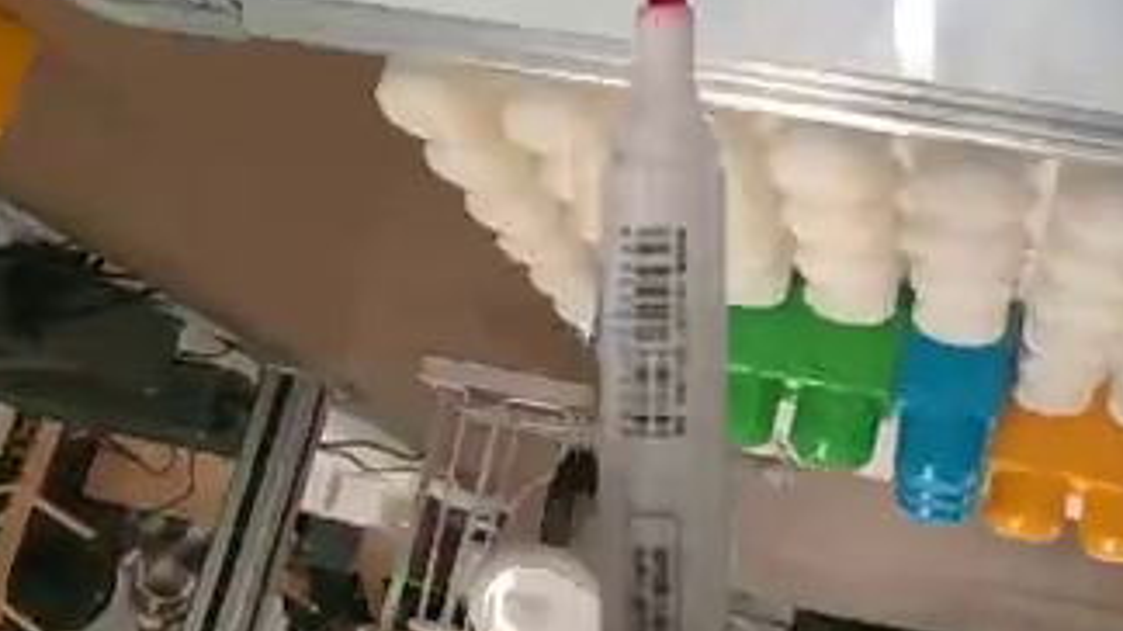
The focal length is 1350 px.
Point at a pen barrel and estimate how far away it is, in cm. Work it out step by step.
Pixel: (642, 514)
Edge pixels: (598, 538), (733, 540)
Size in pixels = sqrt((733 - 598)^2 + (540 - 538)^2) = 135 px
True size: about 1.3 cm
Depth = focal length * true size / size in pixels = 1350 * 1.3 / 135 = 13.0 cm
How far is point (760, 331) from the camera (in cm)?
40.3
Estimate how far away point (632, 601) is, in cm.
12.7
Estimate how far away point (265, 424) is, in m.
0.957
